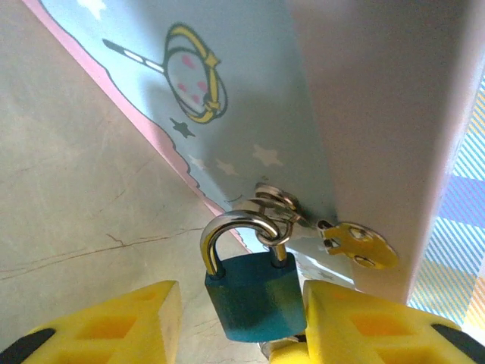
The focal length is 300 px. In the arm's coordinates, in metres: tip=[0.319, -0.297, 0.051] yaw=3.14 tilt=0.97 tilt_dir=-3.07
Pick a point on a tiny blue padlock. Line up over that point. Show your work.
Tiny blue padlock: at (255, 299)
Going straight down, the gripper lands at: (240, 295)
Gap right in the picture ≈ -0.007 m (measured in the arm's xy plane; from this camera angle, the point appears right of the landing spot)
Gap up in the picture ≈ 0.008 m
Picture right, in the arm's axes = (cos(yaw), sin(yaw)) = (cos(3.14), sin(3.14)) = (-1.000, 0.002)
Picture up, in the arm's axes = (-sin(yaw), cos(yaw)) = (-0.002, -1.000)
Move = gap right × picture right + gap up × picture up = -0.007 × (-1.000, 0.002) + 0.008 × (-0.002, -1.000) = (0.007, -0.008) m
New position = tip + move = (0.319, -0.297) + (0.007, -0.008) = (0.326, -0.305) m
Distance to move = √(0.007² + (-0.008)²) = 0.011 m
Already lined up (within 0.02 m)? 0.011 < 0.02, so yes
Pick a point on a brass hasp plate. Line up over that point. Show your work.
Brass hasp plate: at (356, 244)
Going straight down, the gripper lands at: (240, 295)
Gap right in the picture ≈ 0.005 m
Gap up in the picture ≈ 0.027 m
Picture right, in the arm's axes = (cos(yaw), sin(yaw)) = (cos(3.14), sin(3.14)) = (-1.000, 0.002)
Picture up, in the arm's axes = (-sin(yaw), cos(yaw)) = (-0.002, -1.000)
Move = gap right × picture right + gap up × picture up = 0.005 × (-1.000, 0.002) + 0.027 × (-0.002, -1.000) = (-0.005, -0.027) m
New position = tip + move = (0.319, -0.297) + (-0.005, -0.027) = (0.314, -0.324) m
Distance to move = √((-0.005)² + (-0.027)²) = 0.027 m
Already lined up (within 0.02 m)? 0.027 ≥ 0.02, so no
